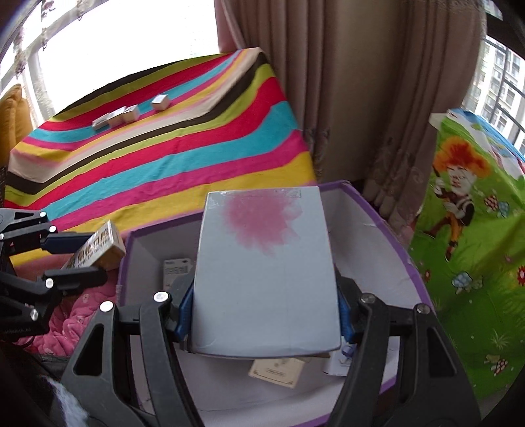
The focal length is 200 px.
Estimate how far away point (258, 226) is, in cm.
12.0
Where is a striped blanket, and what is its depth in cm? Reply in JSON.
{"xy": [184, 154], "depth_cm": 29.4}
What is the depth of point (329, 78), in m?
0.476
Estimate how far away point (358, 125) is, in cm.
65.1
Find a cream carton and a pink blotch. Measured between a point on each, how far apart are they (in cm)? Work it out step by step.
Cream carton: at (276, 371), depth: about 14.3 cm
Pink blotch: at (261, 216), depth: about 12.4 cm
Offset in the image plane: about 14.7 cm
Depth offset = 14.3 - 12.4 = 1.9 cm
Total distance = sqrt(offset in the image plane^2 + depth offset^2) = sqrt(14.7^2 + 1.9^2) = 14.8 cm
